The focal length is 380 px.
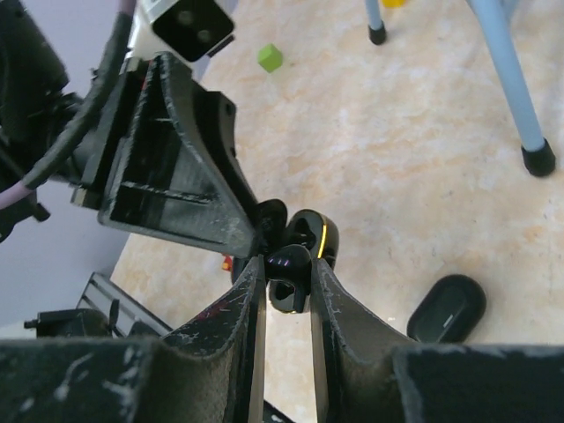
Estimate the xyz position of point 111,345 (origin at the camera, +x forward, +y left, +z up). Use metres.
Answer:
(0.034, 0.015, -0.012)

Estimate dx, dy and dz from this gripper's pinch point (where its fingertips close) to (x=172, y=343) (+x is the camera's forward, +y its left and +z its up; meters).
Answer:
(-0.077, 0.025, -0.003)

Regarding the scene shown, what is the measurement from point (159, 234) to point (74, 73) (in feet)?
1.787

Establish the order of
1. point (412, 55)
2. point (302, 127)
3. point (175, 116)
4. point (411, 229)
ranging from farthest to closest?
1. point (302, 127)
2. point (412, 55)
3. point (411, 229)
4. point (175, 116)

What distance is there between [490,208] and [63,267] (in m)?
0.661

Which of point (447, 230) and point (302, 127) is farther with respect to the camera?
point (302, 127)

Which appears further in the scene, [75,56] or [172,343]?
[75,56]

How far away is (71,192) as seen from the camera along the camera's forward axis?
2.113 ft

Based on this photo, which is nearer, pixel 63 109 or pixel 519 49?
pixel 63 109

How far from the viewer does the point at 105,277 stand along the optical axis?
27.35 inches

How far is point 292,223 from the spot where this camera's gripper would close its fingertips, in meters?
0.052

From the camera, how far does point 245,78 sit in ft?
2.004

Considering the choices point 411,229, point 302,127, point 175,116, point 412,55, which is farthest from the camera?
point 302,127

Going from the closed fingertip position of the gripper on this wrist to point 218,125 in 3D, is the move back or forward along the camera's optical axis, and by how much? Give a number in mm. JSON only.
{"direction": "forward", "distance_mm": 93}

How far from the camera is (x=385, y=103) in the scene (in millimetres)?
400

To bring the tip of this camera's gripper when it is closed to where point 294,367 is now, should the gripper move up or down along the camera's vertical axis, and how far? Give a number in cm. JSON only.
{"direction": "down", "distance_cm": 12.3}

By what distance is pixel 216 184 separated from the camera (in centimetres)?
19.4

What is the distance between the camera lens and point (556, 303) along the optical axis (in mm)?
238

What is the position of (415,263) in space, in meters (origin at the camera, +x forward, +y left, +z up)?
(0.313, -0.112, -0.044)

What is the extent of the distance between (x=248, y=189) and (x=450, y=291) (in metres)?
0.161

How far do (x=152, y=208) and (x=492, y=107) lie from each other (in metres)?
0.288

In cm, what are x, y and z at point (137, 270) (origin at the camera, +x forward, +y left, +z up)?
(60.6, 22.4, -9.2)

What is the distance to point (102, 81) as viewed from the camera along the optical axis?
189 mm

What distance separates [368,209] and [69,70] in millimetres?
527

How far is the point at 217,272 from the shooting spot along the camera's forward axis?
47.8cm

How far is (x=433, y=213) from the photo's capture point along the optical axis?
1.047 ft

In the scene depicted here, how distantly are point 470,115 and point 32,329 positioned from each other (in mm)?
457
